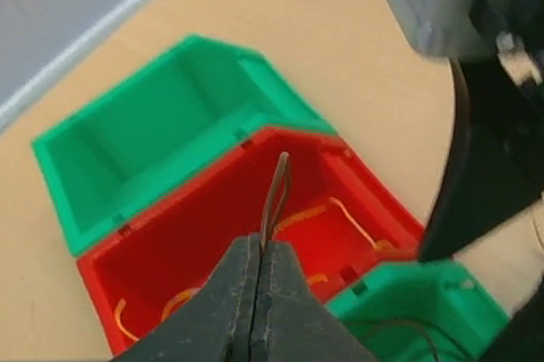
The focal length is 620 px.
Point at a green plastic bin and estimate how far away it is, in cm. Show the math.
Pixel: (138, 141)
Edges: (48, 187), (279, 76)
Size in pixels = √((279 - 48)² + (187 - 76)²) = 256 px
Physical size ≈ 17.7 cm
Depth = focal length × physical size / size in pixels = 620 × 17.7 / 256 = 42.9 cm
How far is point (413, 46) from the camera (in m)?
0.150
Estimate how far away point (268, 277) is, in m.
0.114
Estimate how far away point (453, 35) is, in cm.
14.1
